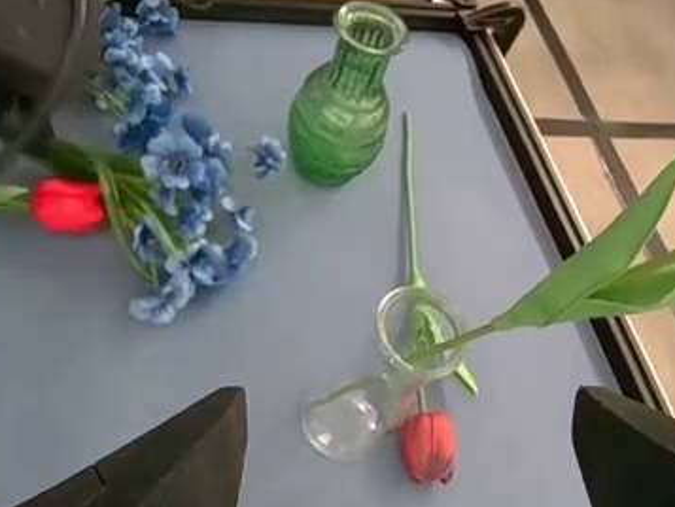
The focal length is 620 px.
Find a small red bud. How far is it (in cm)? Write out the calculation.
Pixel: (424, 441)
Endpoints: (428, 411), (428, 483)
Span in the image = 483 - 411 = 72 px
Physical span ≈ 4.6 cm
Distance = focal length * physical span / span in the image = 620 * 4.6 / 72 = 39.6 cm
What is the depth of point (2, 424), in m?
0.348
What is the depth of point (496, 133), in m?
0.581
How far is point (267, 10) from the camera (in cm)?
55.1
